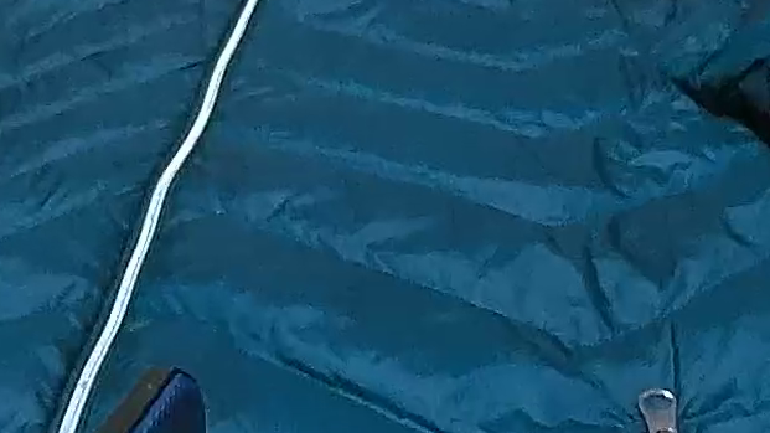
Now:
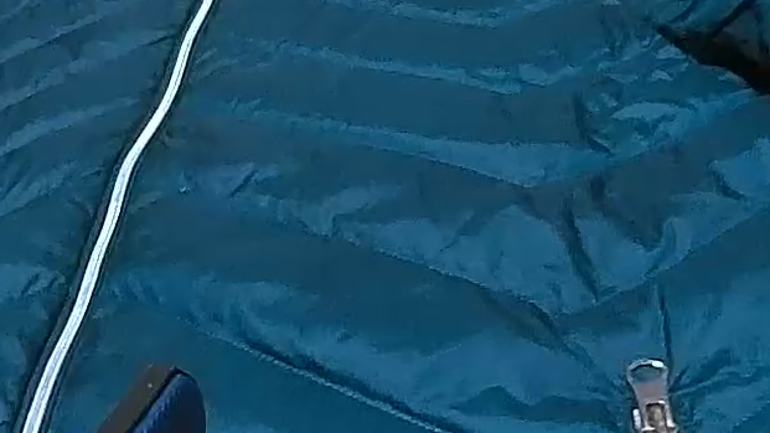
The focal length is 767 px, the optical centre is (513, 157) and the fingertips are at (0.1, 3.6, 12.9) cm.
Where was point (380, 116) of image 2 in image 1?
[408, 151]
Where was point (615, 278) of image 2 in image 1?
[630, 314]
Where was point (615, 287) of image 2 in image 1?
[630, 322]
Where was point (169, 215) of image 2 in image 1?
[204, 235]
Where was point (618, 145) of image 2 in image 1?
[634, 190]
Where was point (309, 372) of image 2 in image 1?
[342, 390]
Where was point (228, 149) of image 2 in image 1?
[261, 176]
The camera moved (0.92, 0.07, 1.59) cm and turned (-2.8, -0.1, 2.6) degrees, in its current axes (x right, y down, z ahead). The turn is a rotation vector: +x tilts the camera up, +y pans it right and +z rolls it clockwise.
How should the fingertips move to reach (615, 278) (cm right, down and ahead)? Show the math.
In image 1: (630, 314)
Lens distortion: too large to triangulate
Depth ≈ 22.0 cm
Right of the camera = (x - centre x) × depth / focal length = (615 - 513) × 22.0 / 767 = 2.9 cm
Down from the camera = (y - centre y) × depth / focal length = (278 - 157) × 22.0 / 767 = 3.5 cm
Offset = (right, down, depth) - fingertips = (2.9, 3.5, 22.0) - (0.1, 3.6, 12.9) = (2.8, -0.1, 9.1) cm
Between the fingers? no
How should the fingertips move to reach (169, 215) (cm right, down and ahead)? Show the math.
In image 1: (204, 235)
Lens distortion: too large to triangulate
Depth ≈ 24.4 cm
Right of the camera ≈ -11.8 cm
Down from the camera ≈ 2.0 cm
Offset = (right, down, depth) - fingertips = (-11.8, 2.0, 24.4) - (0.1, 3.6, 12.9) = (-11.9, -1.6, 11.5) cm
Between the fingers? no
